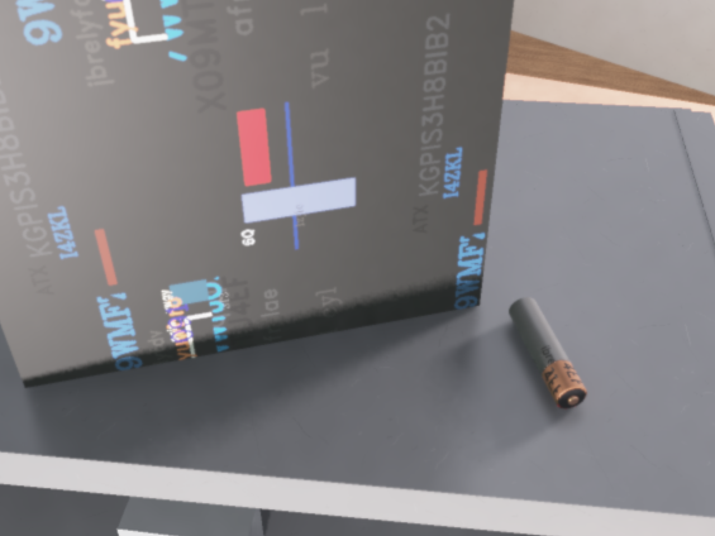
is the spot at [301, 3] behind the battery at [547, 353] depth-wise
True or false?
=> False.
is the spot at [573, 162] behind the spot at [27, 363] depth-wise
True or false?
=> True.
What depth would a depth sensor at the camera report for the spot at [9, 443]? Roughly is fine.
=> ~0.28 m.
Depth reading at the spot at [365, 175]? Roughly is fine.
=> ~0.27 m.
